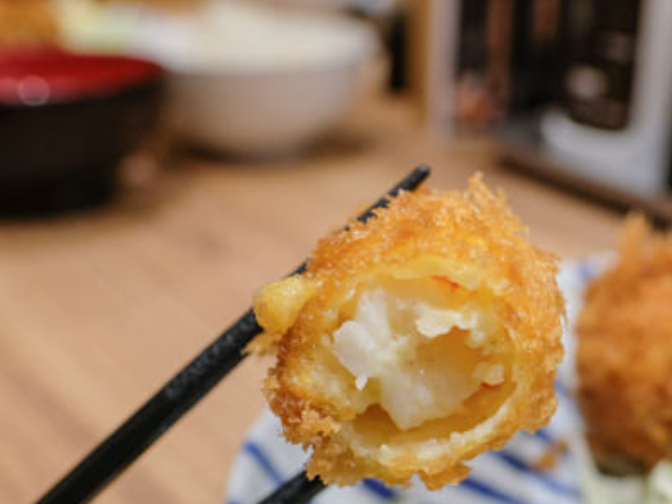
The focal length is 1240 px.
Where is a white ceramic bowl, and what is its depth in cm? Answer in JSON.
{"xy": [259, 76], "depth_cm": 61.8}
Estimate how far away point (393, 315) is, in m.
0.273
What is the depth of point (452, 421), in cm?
28.0
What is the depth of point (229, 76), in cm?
61.8
